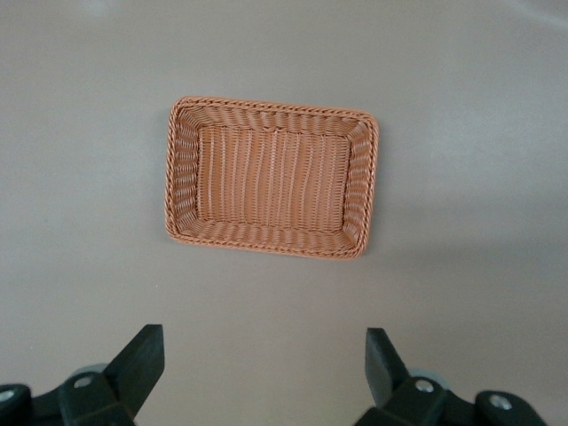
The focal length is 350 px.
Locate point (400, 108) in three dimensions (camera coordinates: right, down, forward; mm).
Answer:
(200, -190, 603)

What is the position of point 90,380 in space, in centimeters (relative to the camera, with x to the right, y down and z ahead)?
(-6.0, 5.0, 10.5)

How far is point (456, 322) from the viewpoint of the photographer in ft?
2.107

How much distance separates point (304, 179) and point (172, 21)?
36.3 centimetres

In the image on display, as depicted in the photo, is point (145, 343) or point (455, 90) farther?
point (455, 90)

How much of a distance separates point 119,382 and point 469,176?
2.103ft

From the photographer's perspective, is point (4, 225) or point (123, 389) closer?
point (123, 389)

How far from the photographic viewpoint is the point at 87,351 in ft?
2.228

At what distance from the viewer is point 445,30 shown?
0.584 m

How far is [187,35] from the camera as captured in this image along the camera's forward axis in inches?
23.72

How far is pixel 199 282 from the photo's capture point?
2.144 ft

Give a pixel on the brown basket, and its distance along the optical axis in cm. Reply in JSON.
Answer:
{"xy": [266, 106], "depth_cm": 55.2}

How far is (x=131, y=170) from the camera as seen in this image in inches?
24.97

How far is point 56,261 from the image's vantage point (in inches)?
25.98

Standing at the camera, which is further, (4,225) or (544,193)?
(4,225)

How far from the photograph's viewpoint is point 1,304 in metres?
0.674

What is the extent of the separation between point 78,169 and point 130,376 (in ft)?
2.080

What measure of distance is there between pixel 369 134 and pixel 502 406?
1.658 feet
